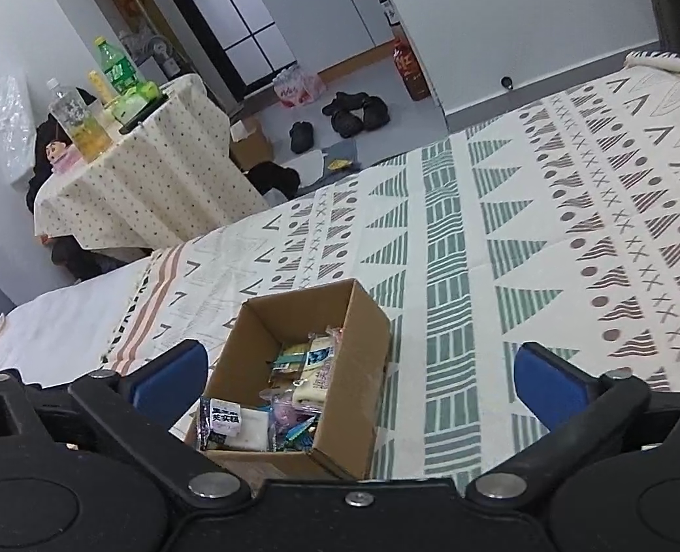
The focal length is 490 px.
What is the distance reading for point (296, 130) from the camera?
7.390 ft

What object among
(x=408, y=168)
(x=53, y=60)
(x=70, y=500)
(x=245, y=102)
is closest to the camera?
(x=70, y=500)

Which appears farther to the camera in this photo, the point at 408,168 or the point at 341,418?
the point at 408,168

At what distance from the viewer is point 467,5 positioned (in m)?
1.429

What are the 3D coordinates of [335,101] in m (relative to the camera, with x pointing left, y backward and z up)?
(0.026, -2.254, 0.841)

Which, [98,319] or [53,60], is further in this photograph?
[53,60]

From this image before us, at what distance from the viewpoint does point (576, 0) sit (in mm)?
1335

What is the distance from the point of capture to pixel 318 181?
1944mm

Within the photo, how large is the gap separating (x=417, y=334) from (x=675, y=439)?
47.3cm

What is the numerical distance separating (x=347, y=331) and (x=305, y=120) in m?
2.229

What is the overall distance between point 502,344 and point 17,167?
1.930 m

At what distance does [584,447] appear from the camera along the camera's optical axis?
0.217 feet

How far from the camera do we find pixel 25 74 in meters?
1.634

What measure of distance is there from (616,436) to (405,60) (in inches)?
81.74

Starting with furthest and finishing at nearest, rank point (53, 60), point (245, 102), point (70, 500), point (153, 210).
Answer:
point (245, 102), point (53, 60), point (153, 210), point (70, 500)

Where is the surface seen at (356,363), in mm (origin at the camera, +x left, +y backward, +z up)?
(-15, -441, -80)

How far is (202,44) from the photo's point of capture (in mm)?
3204

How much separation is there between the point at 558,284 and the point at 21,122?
202.2 centimetres

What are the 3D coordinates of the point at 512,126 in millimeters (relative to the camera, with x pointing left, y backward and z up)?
(-276, -719, 236)

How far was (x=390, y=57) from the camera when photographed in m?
2.614

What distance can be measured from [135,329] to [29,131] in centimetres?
135.3

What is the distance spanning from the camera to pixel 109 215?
3.585ft

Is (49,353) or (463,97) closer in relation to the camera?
(49,353)
